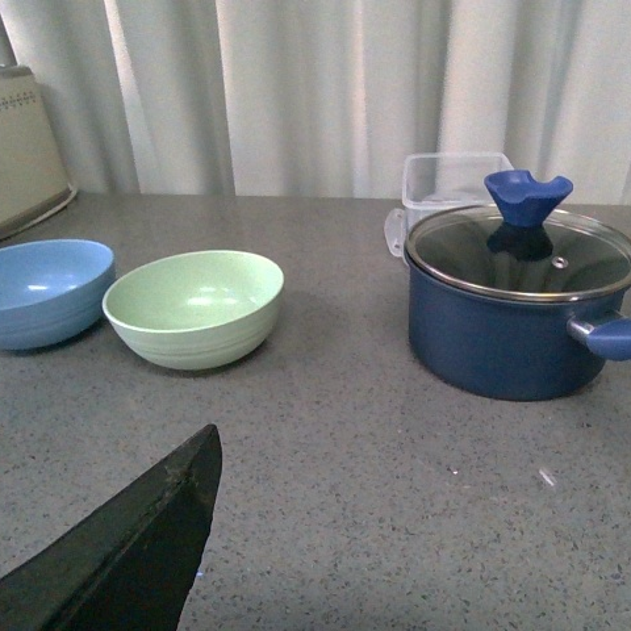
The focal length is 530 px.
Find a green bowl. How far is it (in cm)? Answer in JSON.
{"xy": [195, 306], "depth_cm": 45.8}
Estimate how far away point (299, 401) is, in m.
0.37
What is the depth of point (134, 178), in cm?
79.9
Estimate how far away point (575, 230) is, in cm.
39.5
